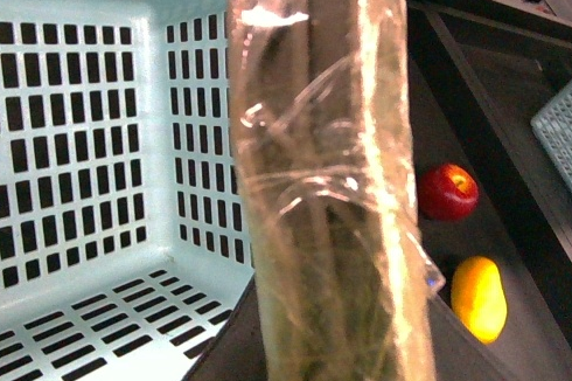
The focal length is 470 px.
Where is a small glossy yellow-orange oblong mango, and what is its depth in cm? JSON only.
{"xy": [479, 297], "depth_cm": 59.2}
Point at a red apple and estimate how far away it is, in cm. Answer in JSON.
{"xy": [447, 192], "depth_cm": 66.2}
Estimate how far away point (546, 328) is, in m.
0.685
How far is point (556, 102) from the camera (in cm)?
101.1
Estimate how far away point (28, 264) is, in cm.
30.2
